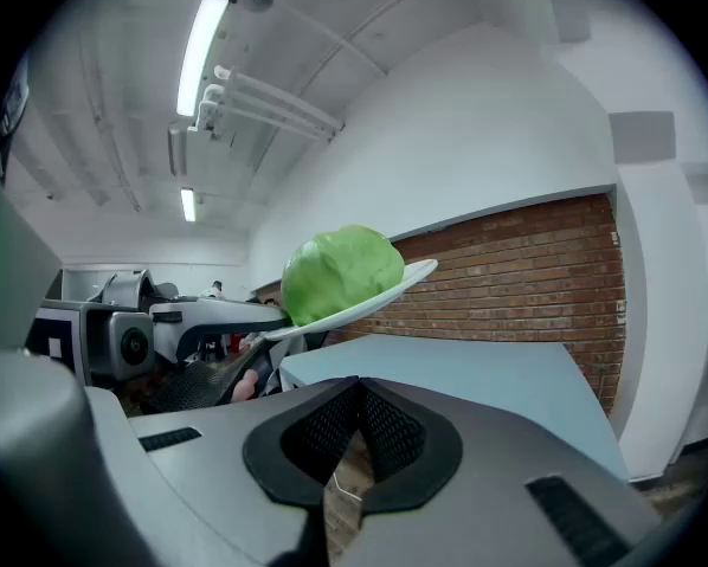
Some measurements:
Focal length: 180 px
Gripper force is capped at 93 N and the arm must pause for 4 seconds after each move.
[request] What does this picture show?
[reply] It shows a fisheye view from a robot's gripper of a plate carrying a leafy green item in a room with a brick and white wall.
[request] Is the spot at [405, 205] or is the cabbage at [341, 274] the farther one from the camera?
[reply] the spot at [405, 205]
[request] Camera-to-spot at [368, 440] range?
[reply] ~3.3 in
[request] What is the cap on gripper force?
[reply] The gripper force is capped at 93 N.
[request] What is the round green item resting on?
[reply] The round green item is resting on a white plate.
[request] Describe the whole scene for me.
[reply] A robot arm is holding a white plate with a round, leafy green item on it, seen from a wide-angle camera above a dark gripper. Behind it are a pale blue tabletop and a wall that is part red brick and part white. Bright lights and white pipes run along the ceiling.
